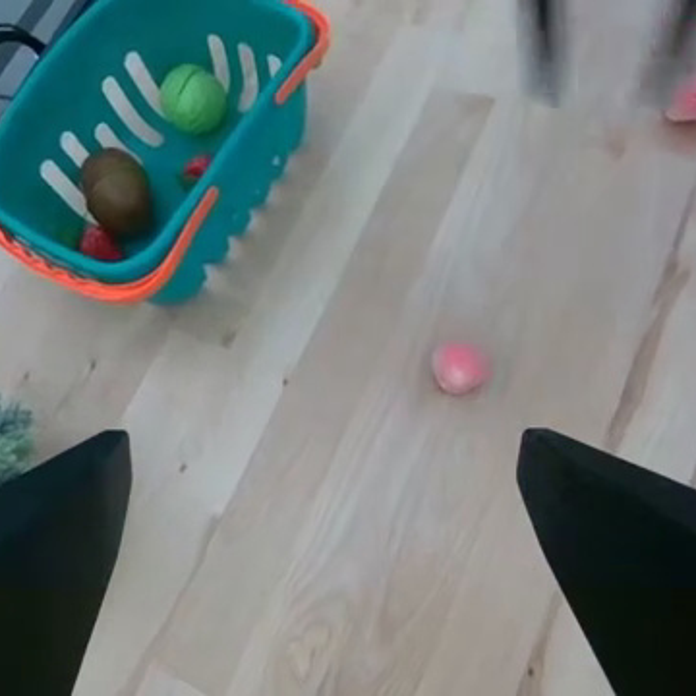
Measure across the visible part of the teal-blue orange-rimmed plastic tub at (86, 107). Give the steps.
True span ≈ 16.9 cm
Edges: (45, 54), (263, 197)
Span in the image = √((263 - 45)² + (197 - 54)²) = 261 px
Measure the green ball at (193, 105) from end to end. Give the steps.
True span ≈ 5.0 cm
Edges: (193, 64), (193, 134)
Span in the image = 134 - 64 = 70 px
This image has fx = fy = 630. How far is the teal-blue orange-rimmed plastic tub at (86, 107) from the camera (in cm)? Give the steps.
Depth = focal length × true span / span in the image = 630 × 16.9 / 261 = 40.8 cm
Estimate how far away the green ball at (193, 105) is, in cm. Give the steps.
Depth = focal length × true span / span in the image = 630 × 5.0 / 70 = 45.0 cm
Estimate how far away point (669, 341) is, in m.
0.372
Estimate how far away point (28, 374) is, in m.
0.446
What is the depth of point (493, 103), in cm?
45.1
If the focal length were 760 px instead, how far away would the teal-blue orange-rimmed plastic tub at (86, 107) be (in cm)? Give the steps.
Depth = focal length × true span / span in the image = 760 × 16.9 / 261 = 49.2 cm
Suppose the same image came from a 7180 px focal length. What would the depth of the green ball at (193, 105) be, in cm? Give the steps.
Depth = focal length × true span / span in the image = 7180 × 5.0 / 70 = 512.9 cm
